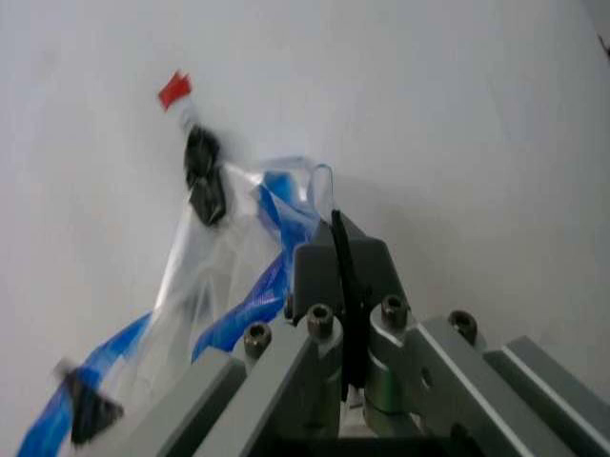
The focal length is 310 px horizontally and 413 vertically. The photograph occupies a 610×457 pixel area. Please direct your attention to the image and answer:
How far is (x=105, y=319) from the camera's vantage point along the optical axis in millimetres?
594

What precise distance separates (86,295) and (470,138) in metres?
0.700

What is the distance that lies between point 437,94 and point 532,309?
26.4cm

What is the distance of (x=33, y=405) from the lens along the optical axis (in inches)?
26.02

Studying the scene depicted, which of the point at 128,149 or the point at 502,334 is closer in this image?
the point at 502,334

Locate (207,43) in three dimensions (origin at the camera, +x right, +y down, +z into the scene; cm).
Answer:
(-15.0, -21.9, 48.3)

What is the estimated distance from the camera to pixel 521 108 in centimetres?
40.7

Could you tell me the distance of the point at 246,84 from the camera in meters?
0.479

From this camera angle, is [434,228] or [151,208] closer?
[434,228]

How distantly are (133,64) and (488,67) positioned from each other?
0.541m

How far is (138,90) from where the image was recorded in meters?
0.518

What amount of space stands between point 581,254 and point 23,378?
102.9 centimetres

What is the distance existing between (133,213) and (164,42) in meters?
0.226

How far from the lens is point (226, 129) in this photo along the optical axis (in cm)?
49.4

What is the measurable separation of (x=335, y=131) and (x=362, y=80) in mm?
65

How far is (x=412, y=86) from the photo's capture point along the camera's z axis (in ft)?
1.413

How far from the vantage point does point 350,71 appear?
0.445 meters

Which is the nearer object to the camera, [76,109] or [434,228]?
[434,228]

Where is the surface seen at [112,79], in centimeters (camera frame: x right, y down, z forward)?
(-32.5, -19.3, 52.4)

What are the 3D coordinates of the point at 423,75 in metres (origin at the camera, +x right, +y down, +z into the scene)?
(0.166, -0.160, 0.426)

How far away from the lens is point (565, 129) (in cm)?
40.0
